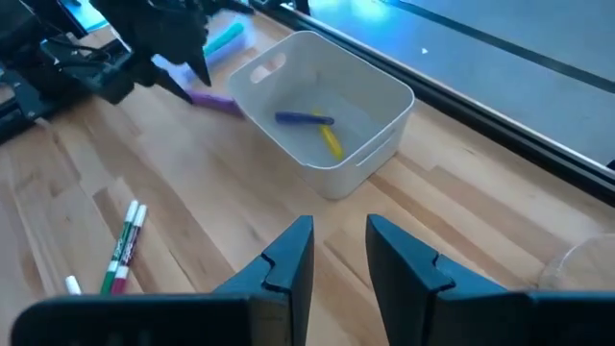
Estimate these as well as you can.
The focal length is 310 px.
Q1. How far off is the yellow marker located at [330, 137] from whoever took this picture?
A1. around 395 mm

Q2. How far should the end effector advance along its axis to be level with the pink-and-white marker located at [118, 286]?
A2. around 174 mm

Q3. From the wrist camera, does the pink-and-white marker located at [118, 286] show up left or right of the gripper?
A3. left

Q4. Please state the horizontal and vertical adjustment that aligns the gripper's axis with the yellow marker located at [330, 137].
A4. 10 mm to the right; 42 mm down

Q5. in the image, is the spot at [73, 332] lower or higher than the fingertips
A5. lower

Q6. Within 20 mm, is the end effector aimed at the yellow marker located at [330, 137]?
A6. no

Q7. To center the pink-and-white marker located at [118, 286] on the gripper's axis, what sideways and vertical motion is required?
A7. 222 mm to the left; 177 mm down

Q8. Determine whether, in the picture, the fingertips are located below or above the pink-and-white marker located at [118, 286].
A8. above

